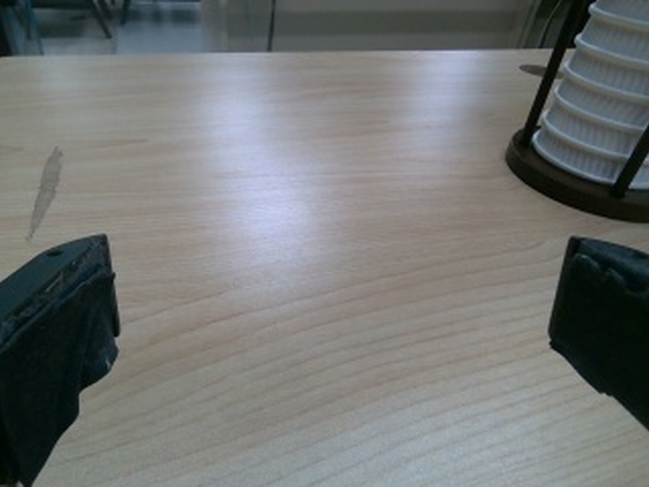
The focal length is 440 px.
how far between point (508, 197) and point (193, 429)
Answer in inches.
8.5
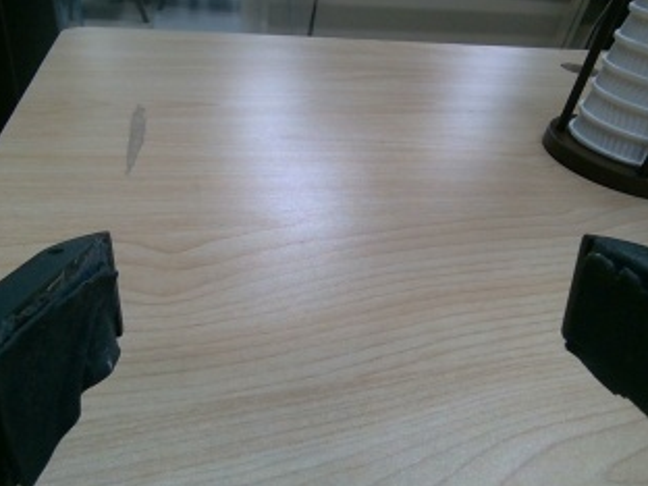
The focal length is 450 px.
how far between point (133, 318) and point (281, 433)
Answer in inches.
2.7
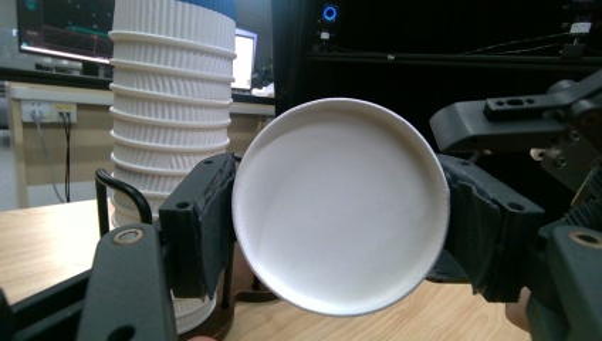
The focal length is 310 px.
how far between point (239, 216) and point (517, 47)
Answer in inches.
51.0
